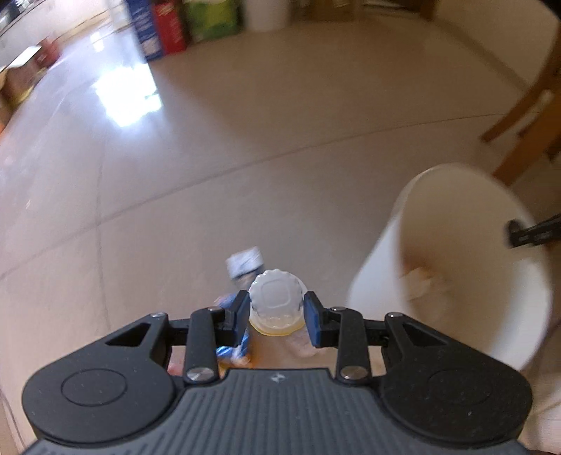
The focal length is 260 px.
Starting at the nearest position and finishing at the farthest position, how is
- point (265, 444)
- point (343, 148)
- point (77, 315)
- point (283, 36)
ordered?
point (265, 444) → point (77, 315) → point (343, 148) → point (283, 36)

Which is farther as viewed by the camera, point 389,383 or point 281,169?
point 281,169

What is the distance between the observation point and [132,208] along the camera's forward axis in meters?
0.57

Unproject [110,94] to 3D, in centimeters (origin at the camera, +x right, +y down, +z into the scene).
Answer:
(-69.0, -62.7, 79.6)

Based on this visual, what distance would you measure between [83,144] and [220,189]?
589mm

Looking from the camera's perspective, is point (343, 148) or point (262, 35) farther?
point (262, 35)

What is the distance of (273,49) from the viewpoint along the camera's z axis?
0.87 meters

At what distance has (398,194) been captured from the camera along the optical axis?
570 mm

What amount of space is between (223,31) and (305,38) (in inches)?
15.58

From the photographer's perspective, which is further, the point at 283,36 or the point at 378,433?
the point at 283,36

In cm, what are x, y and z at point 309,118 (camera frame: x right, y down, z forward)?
(9.5, -35.7, 67.5)

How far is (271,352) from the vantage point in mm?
444

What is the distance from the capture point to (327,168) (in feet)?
1.97

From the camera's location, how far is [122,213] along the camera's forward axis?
562 millimetres

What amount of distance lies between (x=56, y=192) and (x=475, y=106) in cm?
161.4

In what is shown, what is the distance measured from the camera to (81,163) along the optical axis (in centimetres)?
64.2

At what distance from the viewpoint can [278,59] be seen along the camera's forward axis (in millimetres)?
831

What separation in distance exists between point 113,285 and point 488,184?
70.5cm

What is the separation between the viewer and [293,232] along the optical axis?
534 mm

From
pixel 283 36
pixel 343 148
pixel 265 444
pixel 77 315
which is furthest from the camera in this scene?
pixel 283 36

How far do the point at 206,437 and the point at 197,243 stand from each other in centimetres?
51.1

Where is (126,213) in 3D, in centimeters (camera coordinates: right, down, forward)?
(-36.3, -7.6, 56.2)

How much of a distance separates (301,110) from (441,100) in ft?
1.93
